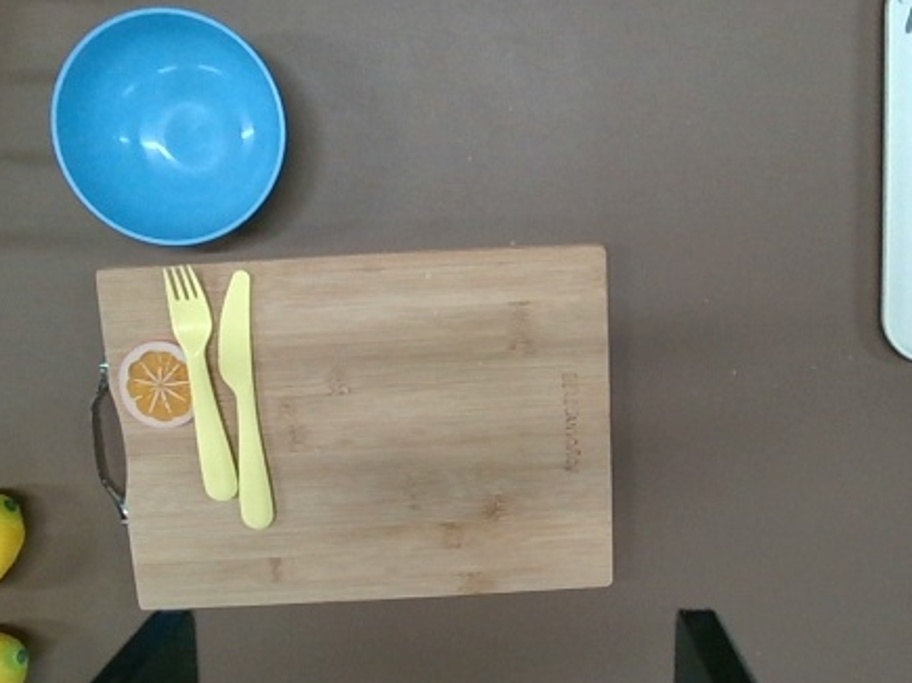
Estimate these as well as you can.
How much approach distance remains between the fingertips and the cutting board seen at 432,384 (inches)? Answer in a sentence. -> Along where the gripper points, the separation between its tips and the cutting board seen at 432,384 is 14.7 inches.
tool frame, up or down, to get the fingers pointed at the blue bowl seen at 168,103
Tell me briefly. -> You'd move up.
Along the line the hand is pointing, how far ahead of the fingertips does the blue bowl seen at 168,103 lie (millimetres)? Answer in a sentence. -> The approach depth from the fingertips to the blue bowl seen at 168,103 is about 350 millimetres.
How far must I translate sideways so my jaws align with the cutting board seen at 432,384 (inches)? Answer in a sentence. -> The arm's lateral step to align the jaws with the cutting board seen at 432,384 is 1.1 inches to the left.
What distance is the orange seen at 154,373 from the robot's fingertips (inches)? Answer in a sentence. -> The straight-line distance between the gripper tips and the orange seen at 154,373 is 16.5 inches.
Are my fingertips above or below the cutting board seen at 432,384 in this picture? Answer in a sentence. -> The fingertips appear below the cutting board seen at 432,384 in the picture.
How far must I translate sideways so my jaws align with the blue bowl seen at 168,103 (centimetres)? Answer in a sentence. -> The TCP must translate sideways to align with the blue bowl seen at 168,103, by 18.8 centimetres to the left.
